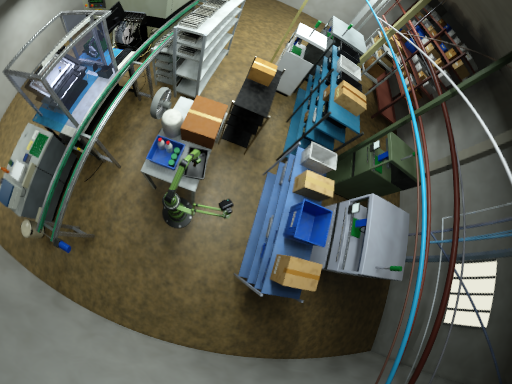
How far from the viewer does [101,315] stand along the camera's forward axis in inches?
75.73

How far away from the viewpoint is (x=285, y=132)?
3.44 meters

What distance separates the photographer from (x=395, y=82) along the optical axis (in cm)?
509.3

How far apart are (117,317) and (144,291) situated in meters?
0.63

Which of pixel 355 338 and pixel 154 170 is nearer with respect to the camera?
pixel 154 170

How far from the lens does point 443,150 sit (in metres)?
3.12

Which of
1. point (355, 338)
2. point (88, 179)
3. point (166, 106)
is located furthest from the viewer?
point (355, 338)

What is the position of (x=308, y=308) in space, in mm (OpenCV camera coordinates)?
(848, 1881, 2874)

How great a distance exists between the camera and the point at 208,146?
209.0 cm

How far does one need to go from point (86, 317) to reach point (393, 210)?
4.08 meters

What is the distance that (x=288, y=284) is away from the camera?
4.804 ft

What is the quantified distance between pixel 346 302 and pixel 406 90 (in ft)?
11.24

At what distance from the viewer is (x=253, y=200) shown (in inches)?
117.89

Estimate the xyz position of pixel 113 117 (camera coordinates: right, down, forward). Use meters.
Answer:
(-2.269, -1.186, 2.569)

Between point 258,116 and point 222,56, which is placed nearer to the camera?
point 258,116

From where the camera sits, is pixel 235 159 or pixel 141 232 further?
pixel 235 159

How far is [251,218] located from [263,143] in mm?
1226

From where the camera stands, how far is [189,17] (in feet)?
5.63

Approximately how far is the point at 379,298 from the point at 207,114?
14.921ft

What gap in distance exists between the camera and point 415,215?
11.617 ft

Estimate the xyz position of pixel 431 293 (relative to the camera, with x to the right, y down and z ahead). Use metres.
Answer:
(3.253, 1.882, 2.477)

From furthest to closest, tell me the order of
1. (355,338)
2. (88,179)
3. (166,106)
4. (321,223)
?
1. (355,338)
2. (88,179)
3. (166,106)
4. (321,223)

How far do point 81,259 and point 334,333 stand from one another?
167.98 inches
